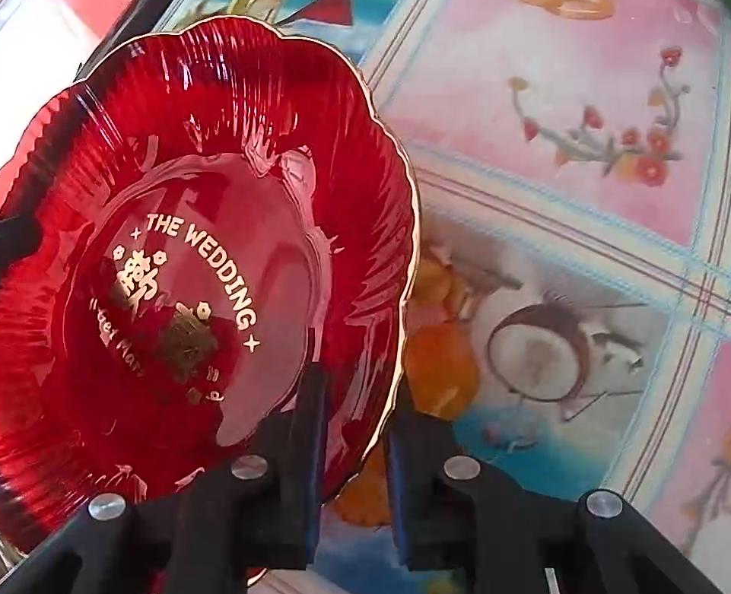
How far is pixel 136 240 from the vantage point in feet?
0.580

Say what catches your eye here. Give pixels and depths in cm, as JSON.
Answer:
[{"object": "red plate", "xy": [173, 167], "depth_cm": 17.6}]

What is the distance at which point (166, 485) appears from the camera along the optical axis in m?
0.150

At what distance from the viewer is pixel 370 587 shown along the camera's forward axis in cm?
13.0

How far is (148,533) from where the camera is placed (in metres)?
0.067

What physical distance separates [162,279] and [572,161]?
158 mm

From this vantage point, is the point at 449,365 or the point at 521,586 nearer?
the point at 521,586

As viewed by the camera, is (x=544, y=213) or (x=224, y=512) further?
(x=544, y=213)

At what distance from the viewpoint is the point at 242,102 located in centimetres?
15.6

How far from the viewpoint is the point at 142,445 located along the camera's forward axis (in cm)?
15.7

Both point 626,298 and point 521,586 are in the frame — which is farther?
point 626,298

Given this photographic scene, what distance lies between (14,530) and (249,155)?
0.176 m

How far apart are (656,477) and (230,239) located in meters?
0.167

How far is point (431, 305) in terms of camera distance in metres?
0.147

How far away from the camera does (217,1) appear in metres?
0.208

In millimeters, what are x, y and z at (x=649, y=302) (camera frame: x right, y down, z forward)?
(91, 3, 130)

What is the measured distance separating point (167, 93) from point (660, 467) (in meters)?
0.221

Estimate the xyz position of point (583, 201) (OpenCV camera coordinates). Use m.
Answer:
(0.073, -0.030, 0.142)
